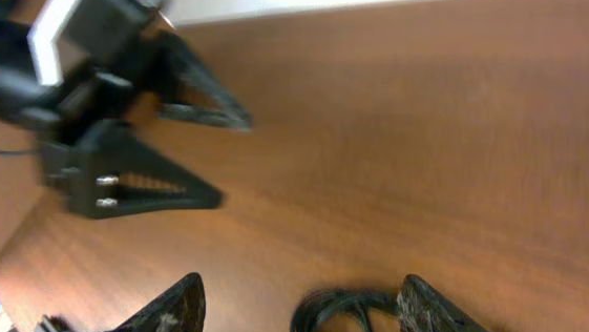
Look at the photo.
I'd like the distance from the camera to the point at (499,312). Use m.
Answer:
I'd say 0.305 m.
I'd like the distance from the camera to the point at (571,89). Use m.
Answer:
I'd say 0.382 m.
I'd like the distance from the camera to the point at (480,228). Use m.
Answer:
I'd say 0.350 m.
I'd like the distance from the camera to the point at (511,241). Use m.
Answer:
I'd say 0.330 m.
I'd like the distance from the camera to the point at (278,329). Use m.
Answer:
I'd say 0.396 m.
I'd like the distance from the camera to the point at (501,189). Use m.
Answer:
I'd say 0.361 m.
